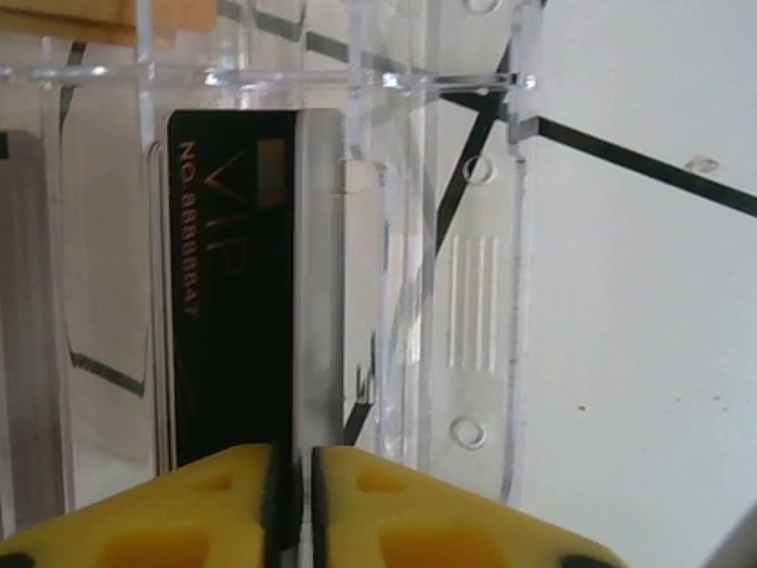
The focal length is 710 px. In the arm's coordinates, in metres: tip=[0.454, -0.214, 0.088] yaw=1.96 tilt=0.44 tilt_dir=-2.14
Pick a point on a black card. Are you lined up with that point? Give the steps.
Black card: pixel (236, 270)
Going straight down, the gripper lands at: (379, 333)
Offset right in the image ≈ -0.012 m
Offset up in the image ≈ 0.026 m
Image right, in the arm's axes = (cos(yaw), sin(yaw)) = (cos(1.96), sin(1.96)) = (-0.379, 0.925)
Image up, in the arm's axes = (-sin(yaw), cos(yaw)) = (-0.925, -0.379)
Move = offset right × image right + offset up × image up = -0.012 × (-0.379, 0.925) + 0.026 × (-0.925, -0.379) = (-0.020, -0.021) m
Target = tip + move = (0.454, -0.214) + (-0.020, -0.021) = (0.434, -0.235) m
Length of the move = √((-0.020)² + (-0.021)²) = 0.029 m
Lined up (within 0.02 m)? 0.029 ≥ 0.02, so no
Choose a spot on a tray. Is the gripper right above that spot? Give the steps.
Tray: pixel (468, 234)
Going straight down, the gripper lands at: (379, 333)
Offset right in the image ≈ 0.020 m
Offset up in the image ≈ 0.024 m
Image right, in the arm's axes = (cos(yaw), sin(yaw)) = (cos(1.96), sin(1.96)) = (-0.379, 0.925)
Image up, in the arm's axes = (-sin(yaw), cos(yaw)) = (-0.925, -0.379)
Move = offset right × image right + offset up × image up = 0.020 × (-0.379, 0.925) + 0.024 × (-0.925, -0.379) = (-0.030, 0.009) m
Target = tip + move = (0.454, -0.214) + (-0.030, 0.009) = (0.424, -0.205) m
Length of the move = √((-0.030)² + 0.009²) = 0.031 m
Lined up (within 0.02 m)? 0.031 ≥ 0.02, so no
